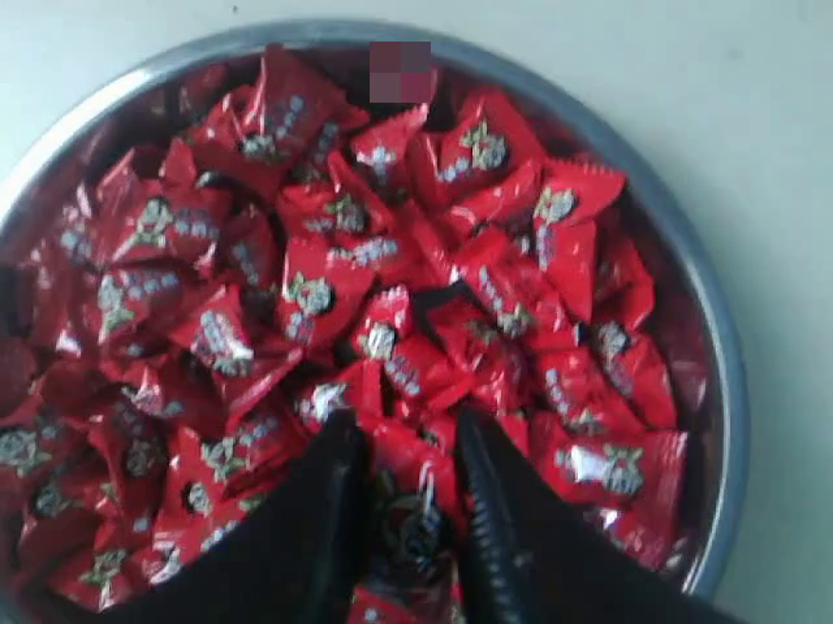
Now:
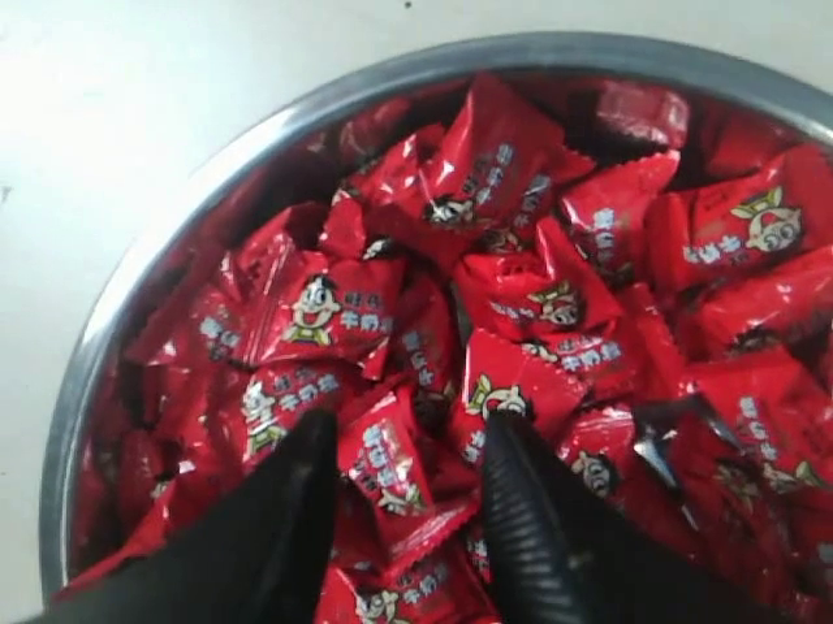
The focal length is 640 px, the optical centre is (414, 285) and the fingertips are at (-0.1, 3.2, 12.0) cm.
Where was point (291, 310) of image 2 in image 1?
[135, 224]
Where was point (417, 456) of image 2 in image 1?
[245, 333]
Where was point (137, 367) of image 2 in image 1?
[9, 269]
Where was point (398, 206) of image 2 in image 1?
[218, 142]
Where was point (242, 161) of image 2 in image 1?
[96, 112]
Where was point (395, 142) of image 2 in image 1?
[217, 100]
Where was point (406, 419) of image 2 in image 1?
[235, 306]
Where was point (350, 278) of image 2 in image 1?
[182, 198]
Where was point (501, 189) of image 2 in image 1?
[296, 129]
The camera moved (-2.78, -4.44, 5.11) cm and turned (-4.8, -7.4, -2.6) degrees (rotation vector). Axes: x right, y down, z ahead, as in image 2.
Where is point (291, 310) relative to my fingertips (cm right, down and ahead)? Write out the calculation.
In image 1: (135, 224)
Lens distortion: small
Corrected for the turn = (135, 224) rotated by (4.8, 7.4, 2.6) degrees = (230, 163)
Disparity in y = 163 - 310 = -147 px
Pixels from centre = 163 - 285 = -122 px
Depth = (focal length * move down - pixels from centre * move ahead) / disparity = (640 * (-4.44) - (-122) * 5.11) / (-147) = (-2841.6 - (-623.42)) / (-147) = -2218.18 / (-147) = 15.1 cm
Right of the camera = (x - centre x) * depth / focal length = (291 - 414) * 15.1 / 640 = -2.9 cm
Down from the camera = (y - centre y) * depth / focal length = (310 - 285) * 15.1 / 640 = 0.6 cm
From the fingertips = (right, down, depth) - fingertips = (-2.9, 0.6, 15.1) - (-0.1, 3.2, 12.0) = (-2.8, -2.6, 3.1) cm
Would closing now pinch that exact spot? no
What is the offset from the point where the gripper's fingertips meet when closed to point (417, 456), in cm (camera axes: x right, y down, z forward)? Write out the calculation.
In image 1: (245, 333)
Lens distortion: small
Corrected for the turn = (245, 333) rotated by (4.8, 7.4, 2.6) degrees = (331, 273)
Disparity in y = 273 - 456 = -183 px
Pixels from centre = 273 - 285 = -12 px
Depth = (focal length * move down - pixels from centre * move ahead) / disparity = (640 * (-4.44) - (-12) * 5.11) / (-183) = (-2841.6 - (-61.32)) / (-183) = -2780.28 / (-183) = 15.2 cm
Right of the camera = (x - centre x) * depth / focal length = (417 - 414) * 15.2 / 640 = 0.1 cm
Down from the camera = (y - centre y) * depth / focal length = (456 - 285) * 15.2 / 640 = 4.1 cm
From the fingertips = (right, down, depth) - fingertips = (0.1, 4.1, 15.2) - (-0.1, 3.2, 12.0) = (0.2, 0.9, 3.2) cm
Would closing now pinch that exact spot? no
